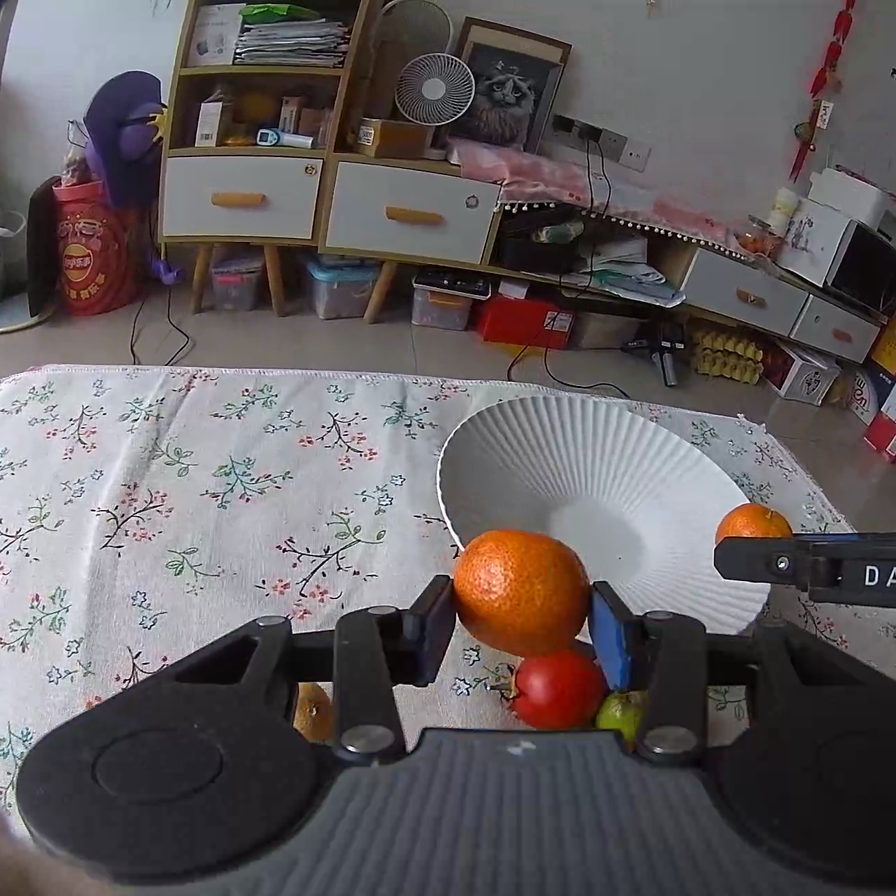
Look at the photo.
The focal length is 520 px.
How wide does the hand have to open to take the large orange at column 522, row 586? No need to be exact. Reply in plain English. Around 4cm across.
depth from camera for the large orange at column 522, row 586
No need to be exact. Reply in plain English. Its depth is about 14cm.
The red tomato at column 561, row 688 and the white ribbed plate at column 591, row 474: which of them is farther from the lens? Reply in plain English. That would be the white ribbed plate.
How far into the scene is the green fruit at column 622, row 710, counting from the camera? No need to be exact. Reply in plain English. Estimated at 20cm.
